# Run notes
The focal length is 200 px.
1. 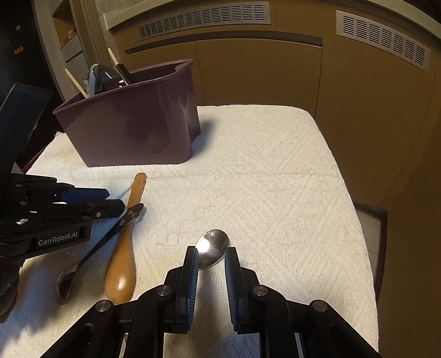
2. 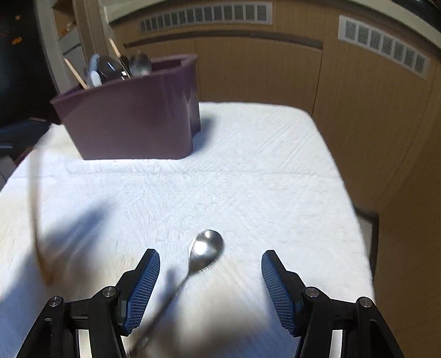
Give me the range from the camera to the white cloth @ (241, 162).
8.6 inches

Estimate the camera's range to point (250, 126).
10.8 inches

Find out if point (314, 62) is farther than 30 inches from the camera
no

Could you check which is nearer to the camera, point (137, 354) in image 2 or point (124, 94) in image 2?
point (137, 354) in image 2

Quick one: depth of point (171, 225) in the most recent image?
6.5 inches

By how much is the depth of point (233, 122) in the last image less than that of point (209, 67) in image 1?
15.2 inches

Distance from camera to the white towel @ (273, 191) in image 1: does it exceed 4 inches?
yes

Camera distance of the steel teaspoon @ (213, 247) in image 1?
5.8 inches

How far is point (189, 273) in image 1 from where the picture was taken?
3.5 inches

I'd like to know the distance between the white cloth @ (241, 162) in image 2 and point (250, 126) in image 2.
3.2 inches

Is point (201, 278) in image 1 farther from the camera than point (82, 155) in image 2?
no

